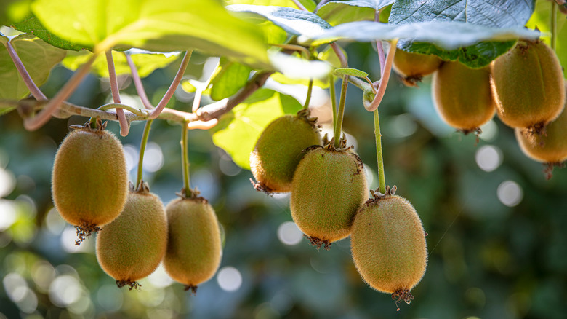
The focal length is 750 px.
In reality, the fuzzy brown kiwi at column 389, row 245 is 0.045 meters wide.
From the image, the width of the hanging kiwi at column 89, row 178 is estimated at 0.046 meters.
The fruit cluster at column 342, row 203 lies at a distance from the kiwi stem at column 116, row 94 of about 0.156 meters.
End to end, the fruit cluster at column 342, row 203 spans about 0.135 meters.
